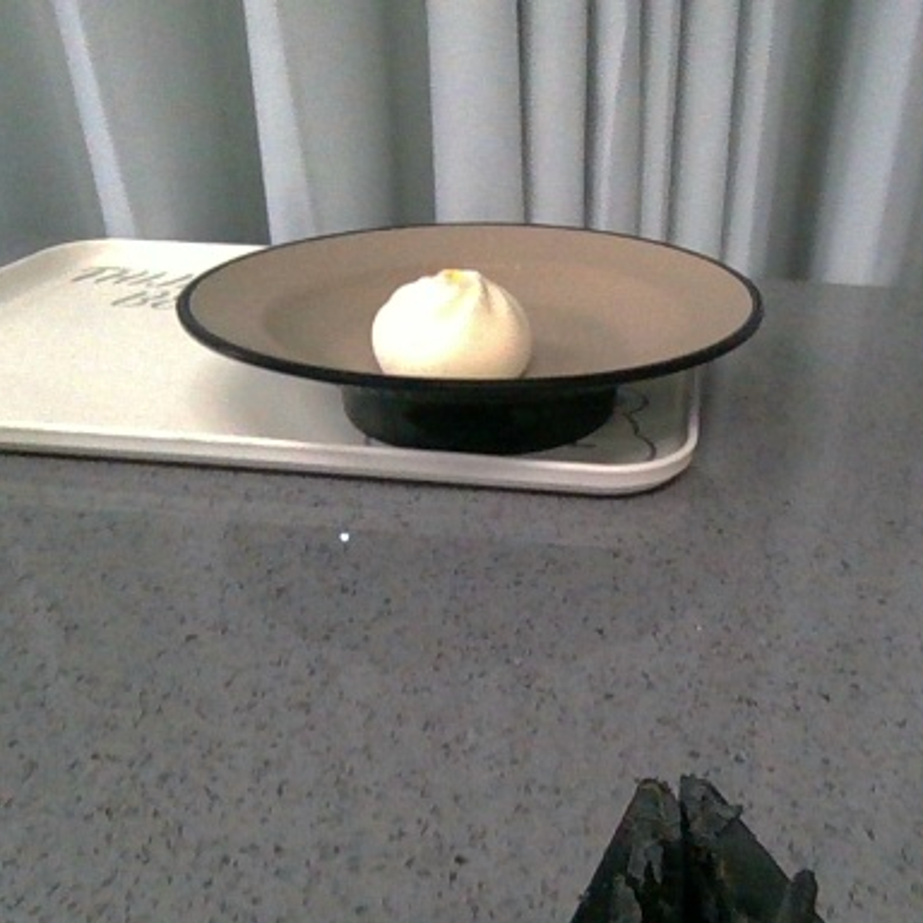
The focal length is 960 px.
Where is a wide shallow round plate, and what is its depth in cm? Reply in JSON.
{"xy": [618, 306], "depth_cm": 43.2}
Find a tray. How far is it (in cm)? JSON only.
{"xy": [58, 354], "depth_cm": 46.4}
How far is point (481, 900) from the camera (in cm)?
19.2
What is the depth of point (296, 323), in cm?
39.2
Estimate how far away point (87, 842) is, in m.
0.202
